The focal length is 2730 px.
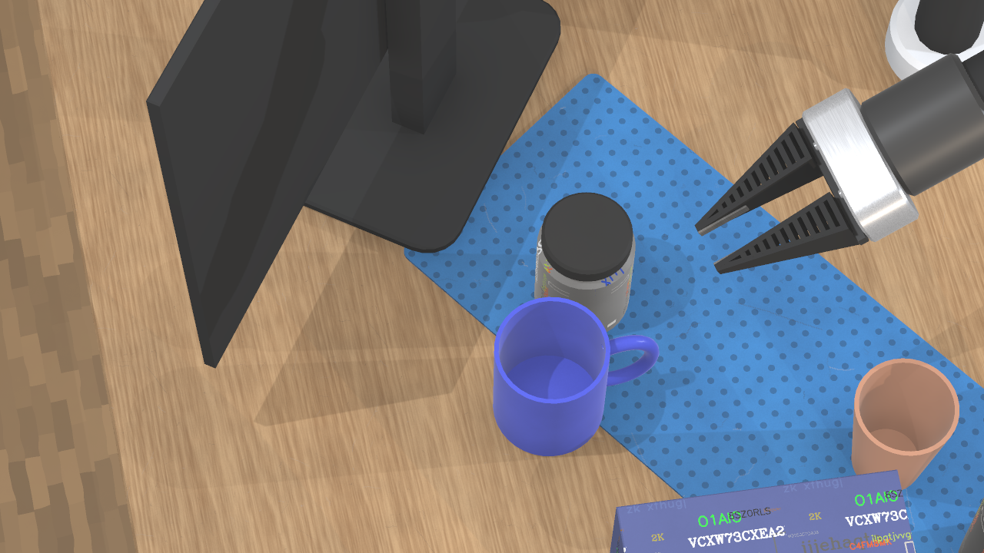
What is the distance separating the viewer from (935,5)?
1891 mm

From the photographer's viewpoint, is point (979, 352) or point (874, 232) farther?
point (979, 352)

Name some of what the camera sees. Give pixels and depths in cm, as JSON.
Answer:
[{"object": "cup", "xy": [902, 418], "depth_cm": 182.9}]

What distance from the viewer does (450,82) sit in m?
1.947

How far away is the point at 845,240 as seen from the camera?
159.1 cm

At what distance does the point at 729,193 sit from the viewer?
1.615 meters

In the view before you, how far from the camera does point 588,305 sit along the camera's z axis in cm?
182.0

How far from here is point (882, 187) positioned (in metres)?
1.565

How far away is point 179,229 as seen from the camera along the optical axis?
1.566 m

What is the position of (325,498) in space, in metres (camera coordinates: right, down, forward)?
(-0.112, 0.149, 1.828)

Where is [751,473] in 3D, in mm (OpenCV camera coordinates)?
(175, 133, 1835)

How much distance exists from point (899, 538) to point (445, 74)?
1.695 ft

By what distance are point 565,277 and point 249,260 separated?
21.5 cm

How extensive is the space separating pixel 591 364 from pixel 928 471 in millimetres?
238

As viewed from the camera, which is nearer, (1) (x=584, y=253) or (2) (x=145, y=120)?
(1) (x=584, y=253)

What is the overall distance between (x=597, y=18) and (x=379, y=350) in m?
0.306

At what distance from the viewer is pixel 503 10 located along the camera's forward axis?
1.975 meters

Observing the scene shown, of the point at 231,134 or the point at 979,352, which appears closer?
the point at 231,134
